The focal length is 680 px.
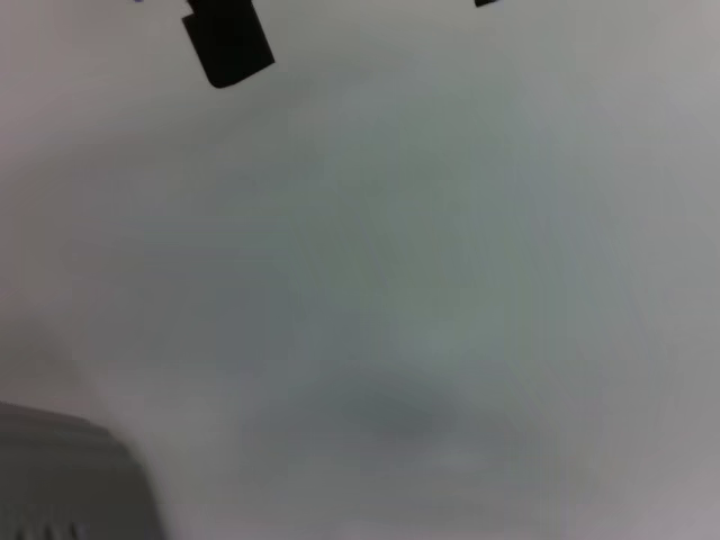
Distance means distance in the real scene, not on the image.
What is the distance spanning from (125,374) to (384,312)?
94 mm

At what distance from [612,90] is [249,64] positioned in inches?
5.18

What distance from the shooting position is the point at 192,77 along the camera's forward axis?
0.267m

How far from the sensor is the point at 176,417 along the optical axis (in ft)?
0.768

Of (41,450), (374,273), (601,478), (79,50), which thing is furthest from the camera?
(79,50)

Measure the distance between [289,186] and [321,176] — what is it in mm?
12

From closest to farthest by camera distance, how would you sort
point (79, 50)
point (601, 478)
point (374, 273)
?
point (601, 478)
point (374, 273)
point (79, 50)

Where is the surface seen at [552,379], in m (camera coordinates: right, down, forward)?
(0.062, 0.033, 0.213)

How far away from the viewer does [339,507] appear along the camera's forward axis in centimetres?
21.7

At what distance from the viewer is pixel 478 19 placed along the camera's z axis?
249 mm

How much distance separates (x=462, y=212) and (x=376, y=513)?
0.102 m

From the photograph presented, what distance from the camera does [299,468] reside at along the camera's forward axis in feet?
0.728

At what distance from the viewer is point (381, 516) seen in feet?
0.700

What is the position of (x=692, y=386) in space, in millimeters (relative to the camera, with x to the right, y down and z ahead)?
(101, 33, 205)

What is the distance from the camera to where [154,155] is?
0.262 m

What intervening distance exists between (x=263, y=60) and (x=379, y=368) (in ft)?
0.414

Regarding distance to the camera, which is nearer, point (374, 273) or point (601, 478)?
point (601, 478)

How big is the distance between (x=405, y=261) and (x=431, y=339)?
1.10 inches

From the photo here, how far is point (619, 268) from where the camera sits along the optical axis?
217 millimetres

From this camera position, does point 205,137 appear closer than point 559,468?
No

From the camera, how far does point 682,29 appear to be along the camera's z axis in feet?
0.764

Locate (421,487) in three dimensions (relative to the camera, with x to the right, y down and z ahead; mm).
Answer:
(21, 66, 213)
